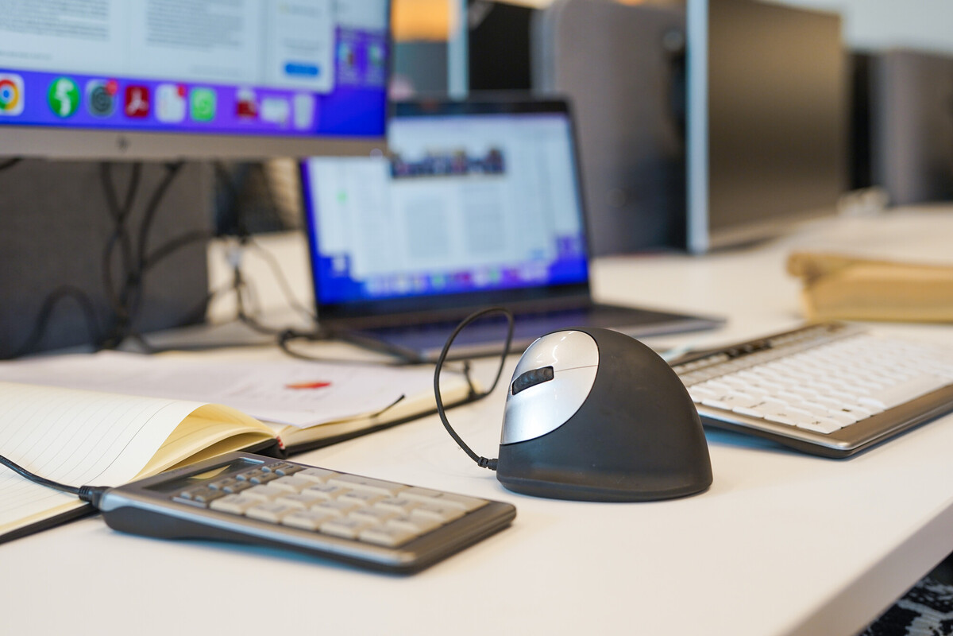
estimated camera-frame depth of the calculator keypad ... 487 millimeters
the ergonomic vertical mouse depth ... 520 millimeters
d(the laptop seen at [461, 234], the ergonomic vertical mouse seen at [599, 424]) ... 453 millimeters
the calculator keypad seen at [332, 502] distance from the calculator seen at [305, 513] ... 13 millimeters
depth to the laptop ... 959 millimeters
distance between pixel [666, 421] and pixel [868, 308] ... 439 millimeters
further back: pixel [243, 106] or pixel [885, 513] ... pixel [243, 106]
